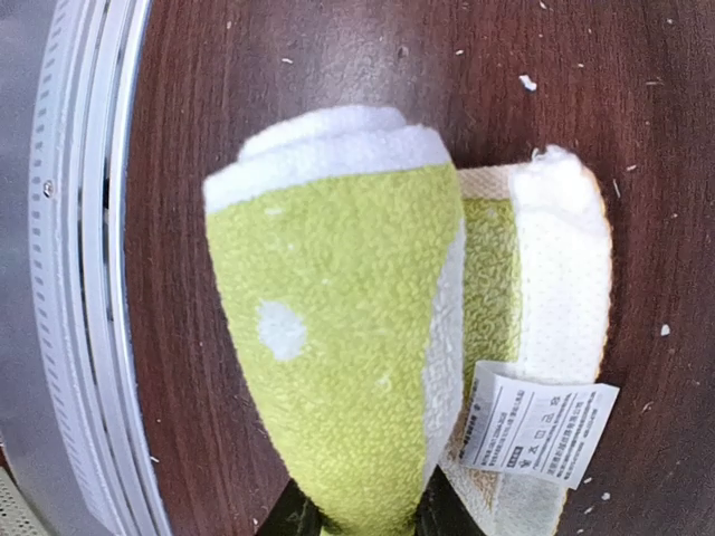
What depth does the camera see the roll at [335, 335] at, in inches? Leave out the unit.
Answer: 2.2
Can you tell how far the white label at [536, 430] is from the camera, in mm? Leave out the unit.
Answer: 86
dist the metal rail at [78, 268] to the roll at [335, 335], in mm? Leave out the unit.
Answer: 184
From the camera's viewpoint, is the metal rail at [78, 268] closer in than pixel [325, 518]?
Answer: No.
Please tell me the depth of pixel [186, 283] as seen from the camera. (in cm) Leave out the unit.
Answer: 13.1
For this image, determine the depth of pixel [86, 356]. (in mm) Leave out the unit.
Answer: 174
